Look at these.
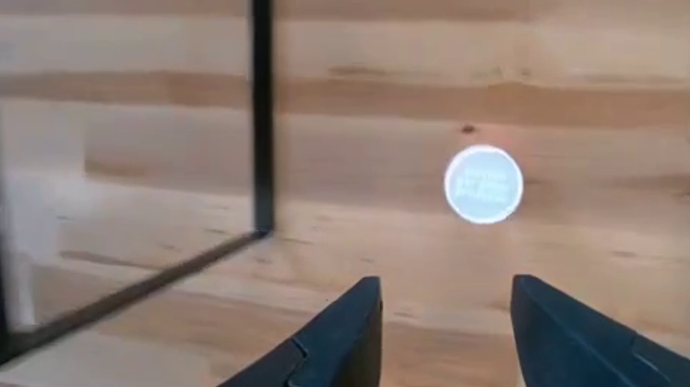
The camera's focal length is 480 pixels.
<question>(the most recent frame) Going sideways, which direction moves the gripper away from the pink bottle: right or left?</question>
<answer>Left</answer>
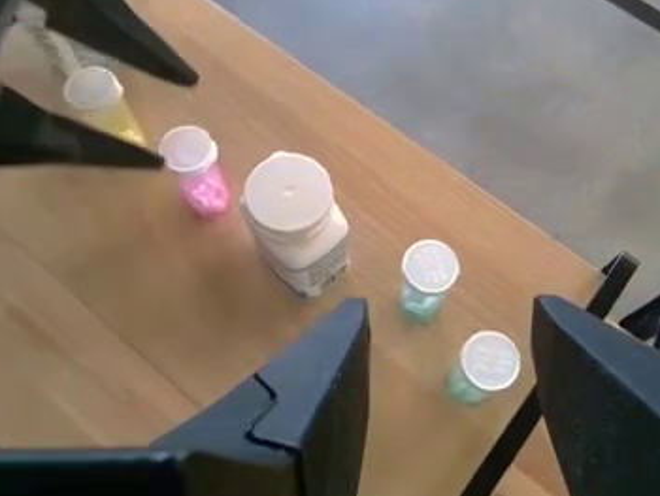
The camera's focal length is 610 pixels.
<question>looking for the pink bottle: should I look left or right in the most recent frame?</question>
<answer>Left</answer>
